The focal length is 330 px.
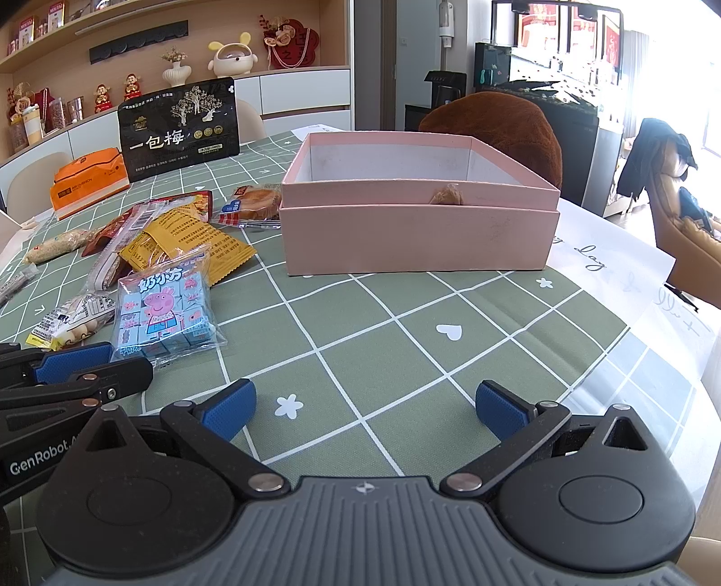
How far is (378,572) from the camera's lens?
36 mm

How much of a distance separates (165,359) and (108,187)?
0.50 metres

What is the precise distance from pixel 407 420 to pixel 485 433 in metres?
0.04

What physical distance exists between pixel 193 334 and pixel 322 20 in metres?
1.84

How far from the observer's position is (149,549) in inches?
1.28

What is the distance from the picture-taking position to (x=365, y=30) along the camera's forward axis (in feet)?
8.44

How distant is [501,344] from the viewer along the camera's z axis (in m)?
0.19

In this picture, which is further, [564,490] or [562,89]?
[562,89]

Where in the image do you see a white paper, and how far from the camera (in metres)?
(631, 280), 0.239 metres

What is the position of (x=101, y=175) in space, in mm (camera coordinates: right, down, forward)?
(-466, -226, 426)

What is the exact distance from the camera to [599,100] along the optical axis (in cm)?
130.1

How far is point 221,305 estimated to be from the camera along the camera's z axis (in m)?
0.21

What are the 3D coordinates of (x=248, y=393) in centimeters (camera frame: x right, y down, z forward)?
(-4.7, 3.6, 12.6)

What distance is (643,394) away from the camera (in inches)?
5.81

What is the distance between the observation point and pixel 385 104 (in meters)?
2.98

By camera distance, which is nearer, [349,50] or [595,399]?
[595,399]

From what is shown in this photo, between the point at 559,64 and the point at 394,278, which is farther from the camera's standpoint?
the point at 559,64

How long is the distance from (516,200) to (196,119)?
0.60m
